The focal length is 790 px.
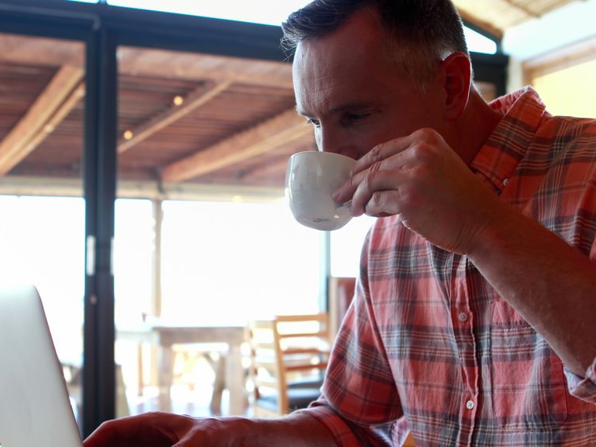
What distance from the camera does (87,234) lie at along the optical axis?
131 inches

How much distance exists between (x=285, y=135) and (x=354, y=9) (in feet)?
9.31

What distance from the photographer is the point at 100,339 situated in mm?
3354

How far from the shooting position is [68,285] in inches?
131

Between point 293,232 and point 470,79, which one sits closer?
point 470,79

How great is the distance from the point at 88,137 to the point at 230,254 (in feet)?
3.03

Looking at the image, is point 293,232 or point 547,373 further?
point 293,232

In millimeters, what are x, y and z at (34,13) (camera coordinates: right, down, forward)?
(-1081, -859, 3226)

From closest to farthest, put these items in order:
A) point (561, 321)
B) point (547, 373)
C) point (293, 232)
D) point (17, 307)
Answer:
point (17, 307)
point (561, 321)
point (547, 373)
point (293, 232)

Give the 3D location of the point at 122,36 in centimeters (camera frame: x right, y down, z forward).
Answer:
(-76, -82, 344)

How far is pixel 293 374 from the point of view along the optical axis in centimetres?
466

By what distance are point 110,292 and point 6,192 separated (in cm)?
59

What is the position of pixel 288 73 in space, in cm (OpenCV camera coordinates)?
(-5, -73, 384)

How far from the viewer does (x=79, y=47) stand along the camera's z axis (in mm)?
3385

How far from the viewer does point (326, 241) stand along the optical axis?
425 cm

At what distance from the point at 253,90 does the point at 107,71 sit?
74 centimetres

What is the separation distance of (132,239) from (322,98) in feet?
8.40

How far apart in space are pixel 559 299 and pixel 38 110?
2888 mm

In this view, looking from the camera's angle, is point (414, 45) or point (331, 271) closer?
point (414, 45)

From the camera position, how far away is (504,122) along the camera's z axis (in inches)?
44.4

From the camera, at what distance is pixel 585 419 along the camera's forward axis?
95 centimetres

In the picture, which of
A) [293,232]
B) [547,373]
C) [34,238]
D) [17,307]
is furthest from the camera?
[293,232]

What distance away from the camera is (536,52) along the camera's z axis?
433 cm
